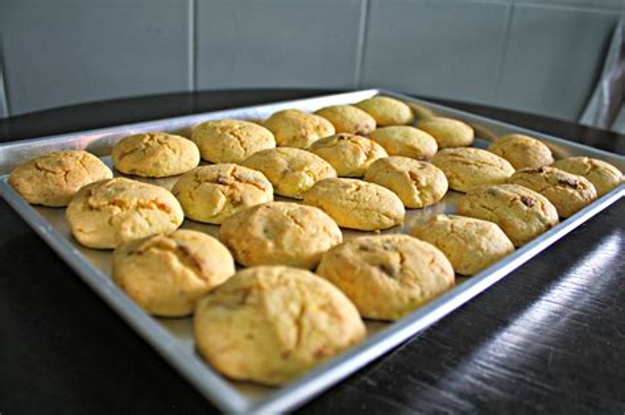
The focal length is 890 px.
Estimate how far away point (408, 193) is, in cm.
54.5
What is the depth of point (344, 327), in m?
0.374
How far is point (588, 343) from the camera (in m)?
0.423
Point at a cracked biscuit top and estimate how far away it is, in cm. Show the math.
Pixel: (388, 274)
Edges: (317, 269), (452, 278)
Span in pixels = sqrt((452 - 317)^2 + (278 - 269)^2) = 135 px
True span ≈ 6.4 cm
Depth = focal length * true span / span in pixels = 890 * 6.4 / 135 = 42.2 cm
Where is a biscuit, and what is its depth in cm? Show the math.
Pixel: (274, 324)
Edges: (194, 332), (359, 316)
Span in pixels = sqrt((359 - 194)^2 + (332 - 316)^2) = 166 px
True span ≈ 6.8 cm
Depth = focal length * true span / span in pixels = 890 * 6.8 / 166 = 36.5 cm
